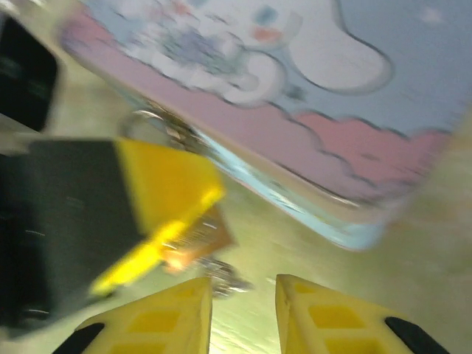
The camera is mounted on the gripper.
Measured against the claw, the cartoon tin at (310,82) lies right.
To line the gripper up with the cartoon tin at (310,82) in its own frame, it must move 6.1 cm up.
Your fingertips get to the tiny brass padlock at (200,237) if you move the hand 1.6 cm left, 0.3 cm up and 2.4 cm forward.
